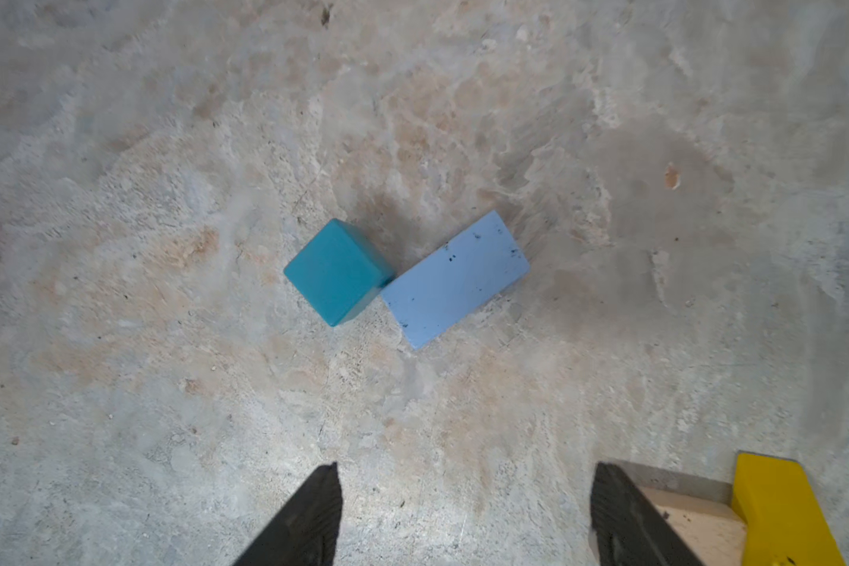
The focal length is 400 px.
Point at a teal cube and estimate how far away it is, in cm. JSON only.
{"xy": [337, 270], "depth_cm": 16.0}
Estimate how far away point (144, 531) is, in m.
0.187
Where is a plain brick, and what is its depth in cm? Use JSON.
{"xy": [698, 524], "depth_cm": 16.9}
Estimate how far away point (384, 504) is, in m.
0.186
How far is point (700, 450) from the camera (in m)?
0.184
